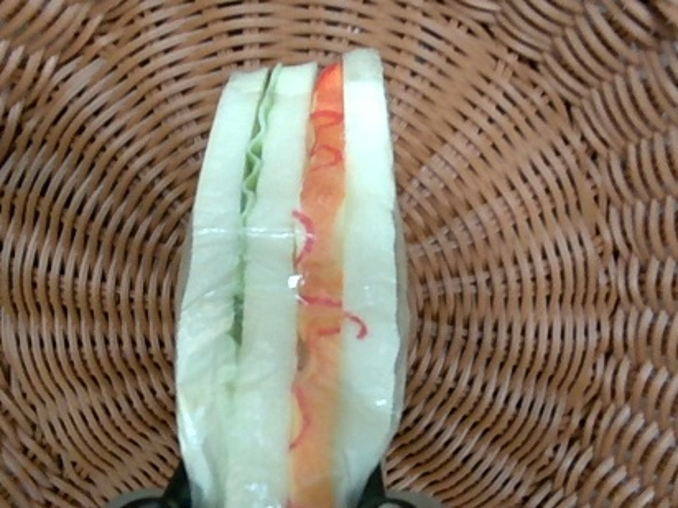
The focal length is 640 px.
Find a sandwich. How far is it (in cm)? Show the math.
Location: (292, 332)
Edges: (176, 346), (407, 346)
Size in the image = 407 - 176 = 231 px
Real size ≈ 5.1 cm
Distance from the camera = focal length × real size / size in the image = 640 × 5.1 / 231 = 14.1 cm
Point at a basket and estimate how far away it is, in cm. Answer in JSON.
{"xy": [596, 183], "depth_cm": 20.9}
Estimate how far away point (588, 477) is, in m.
0.218
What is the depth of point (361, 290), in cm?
14.5
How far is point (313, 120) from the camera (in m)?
0.166
